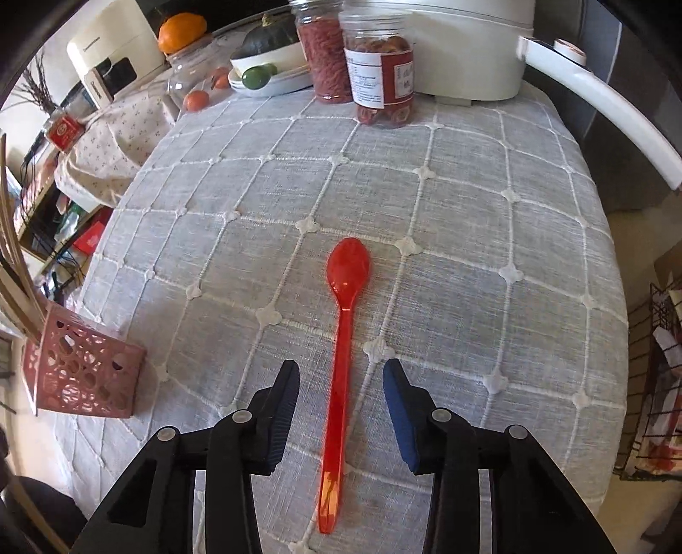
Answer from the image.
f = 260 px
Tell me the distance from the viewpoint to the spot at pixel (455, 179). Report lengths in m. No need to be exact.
Looks like 0.18 meters.
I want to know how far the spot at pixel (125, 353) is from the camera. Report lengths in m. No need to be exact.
I'd estimate 0.15 meters.
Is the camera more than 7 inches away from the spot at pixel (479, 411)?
No.
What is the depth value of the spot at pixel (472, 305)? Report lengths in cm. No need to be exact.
Roughly 14 centimeters.
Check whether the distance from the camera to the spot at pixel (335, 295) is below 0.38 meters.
Yes.
